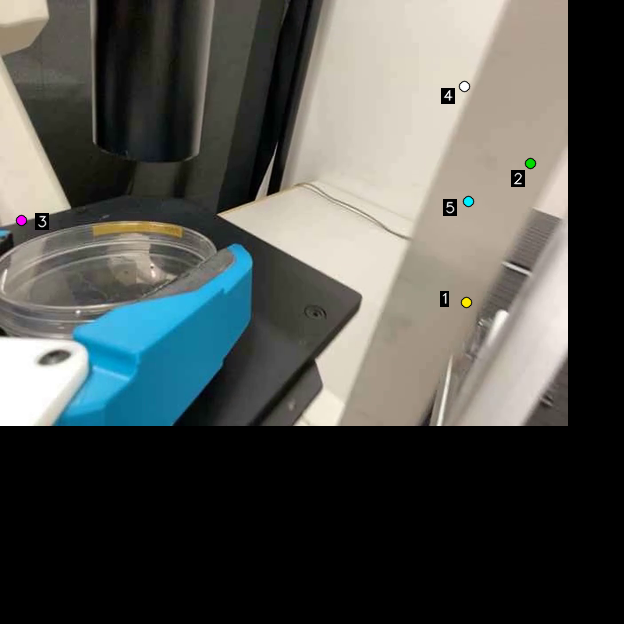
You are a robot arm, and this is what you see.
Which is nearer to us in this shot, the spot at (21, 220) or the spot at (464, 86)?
spot at (21, 220)
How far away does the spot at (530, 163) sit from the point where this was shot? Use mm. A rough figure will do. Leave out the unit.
98
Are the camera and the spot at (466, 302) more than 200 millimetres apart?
Nope.
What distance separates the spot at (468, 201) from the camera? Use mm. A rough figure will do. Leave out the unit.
108
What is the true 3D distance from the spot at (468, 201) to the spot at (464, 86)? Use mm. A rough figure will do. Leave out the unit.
644
